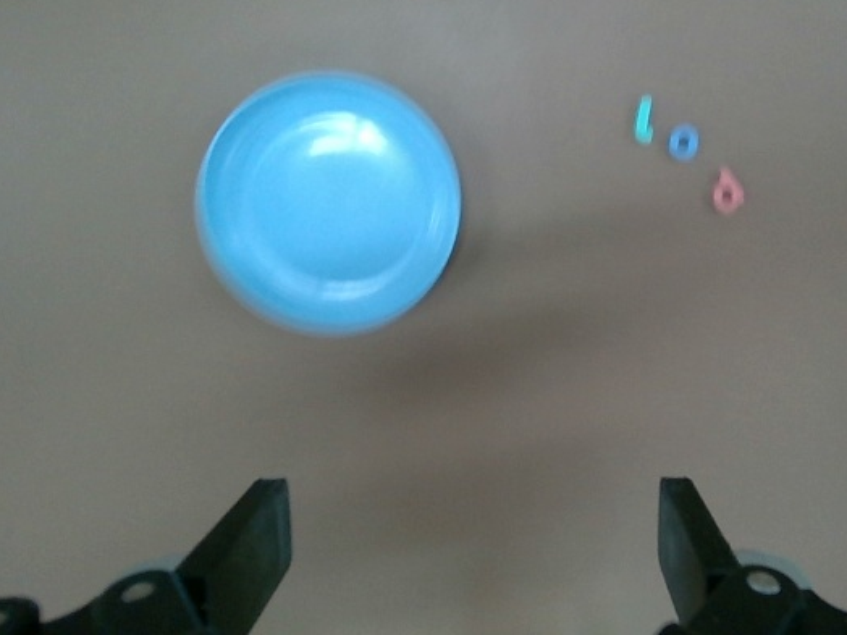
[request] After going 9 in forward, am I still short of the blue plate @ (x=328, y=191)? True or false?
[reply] True.
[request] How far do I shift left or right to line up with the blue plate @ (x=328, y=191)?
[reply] 14.0 cm to the left.
